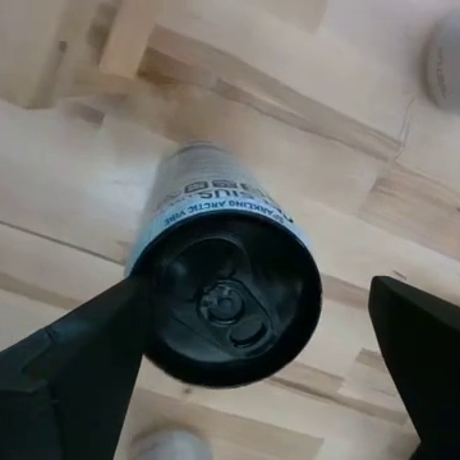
Compared with the jaws, the can located at [222, 256] is off to the left.
